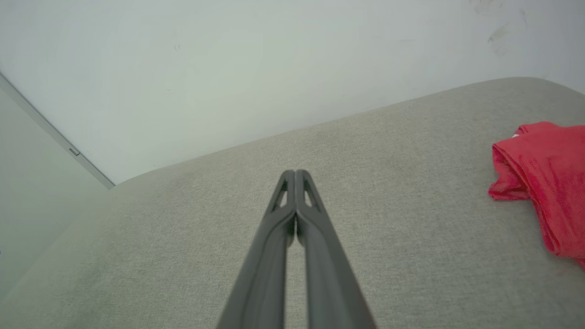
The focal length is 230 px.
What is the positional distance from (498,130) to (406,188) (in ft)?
0.520

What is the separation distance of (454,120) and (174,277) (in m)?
0.455

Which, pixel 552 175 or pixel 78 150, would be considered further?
pixel 78 150

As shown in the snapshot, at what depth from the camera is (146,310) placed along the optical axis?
0.912 feet

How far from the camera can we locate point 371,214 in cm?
26.3

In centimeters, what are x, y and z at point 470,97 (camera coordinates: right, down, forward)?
(30.2, -11.4, 38.6)

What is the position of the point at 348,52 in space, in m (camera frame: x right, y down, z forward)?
(0.141, -0.281, 0.580)

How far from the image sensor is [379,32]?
1.783 feet

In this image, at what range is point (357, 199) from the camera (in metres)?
0.286

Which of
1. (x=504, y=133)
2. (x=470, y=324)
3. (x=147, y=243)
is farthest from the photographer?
(x=147, y=243)

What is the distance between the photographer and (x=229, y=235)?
31.8 cm

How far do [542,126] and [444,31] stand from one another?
38.6 centimetres

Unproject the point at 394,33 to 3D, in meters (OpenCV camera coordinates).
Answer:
(0.242, -0.311, 0.540)

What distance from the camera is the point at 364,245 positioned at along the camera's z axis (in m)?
0.239

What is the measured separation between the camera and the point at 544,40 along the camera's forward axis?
0.498 m

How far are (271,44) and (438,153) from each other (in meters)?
0.479

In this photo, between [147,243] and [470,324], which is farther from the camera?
[147,243]

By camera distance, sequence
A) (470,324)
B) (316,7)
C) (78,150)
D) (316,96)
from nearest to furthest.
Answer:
(470,324)
(316,7)
(316,96)
(78,150)

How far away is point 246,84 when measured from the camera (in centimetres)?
66.4

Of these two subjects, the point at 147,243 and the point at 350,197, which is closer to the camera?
the point at 350,197

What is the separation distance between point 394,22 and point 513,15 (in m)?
0.257

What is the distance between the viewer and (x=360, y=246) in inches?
9.45

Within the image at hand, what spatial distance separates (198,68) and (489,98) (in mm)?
672
